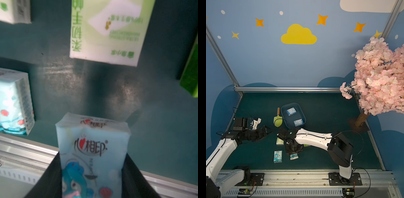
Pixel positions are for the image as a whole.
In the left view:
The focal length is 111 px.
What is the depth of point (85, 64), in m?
0.116
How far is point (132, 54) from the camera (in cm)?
8.1
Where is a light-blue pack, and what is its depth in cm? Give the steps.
Pixel: (92, 150)
Edges: (59, 155), (125, 155)
Apparent size = 125 − 59 = 66 px
Real size ≈ 4.3 cm
Depth = focal length × real size / apparent size = 111 × 4.3 / 66 = 7.2 cm
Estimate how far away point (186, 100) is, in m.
0.121
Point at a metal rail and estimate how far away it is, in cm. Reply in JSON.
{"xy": [18, 145], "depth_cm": 19.0}
